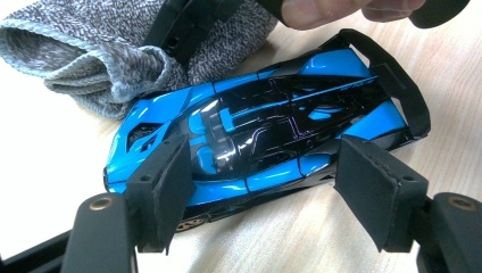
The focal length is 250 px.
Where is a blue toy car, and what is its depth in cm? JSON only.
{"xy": [265, 121], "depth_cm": 11.3}
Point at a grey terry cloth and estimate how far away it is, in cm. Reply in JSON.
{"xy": [71, 40], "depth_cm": 11.7}
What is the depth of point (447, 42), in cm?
17.4
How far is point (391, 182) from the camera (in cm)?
6.5
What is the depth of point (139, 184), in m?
0.06
